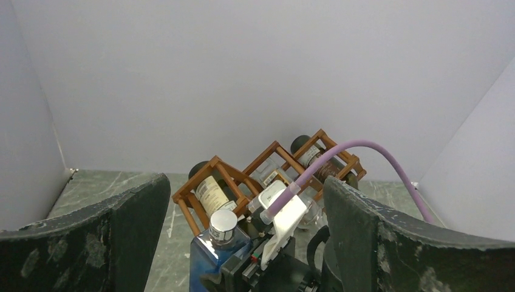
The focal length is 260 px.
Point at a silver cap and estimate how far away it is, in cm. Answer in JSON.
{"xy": [224, 220], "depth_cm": 32.1}
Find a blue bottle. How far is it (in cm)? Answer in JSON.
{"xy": [222, 241], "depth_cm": 32.4}
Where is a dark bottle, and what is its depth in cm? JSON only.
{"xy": [331, 167], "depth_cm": 65.9}
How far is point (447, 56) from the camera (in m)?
0.696
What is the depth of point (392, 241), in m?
0.075
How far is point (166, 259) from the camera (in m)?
0.583
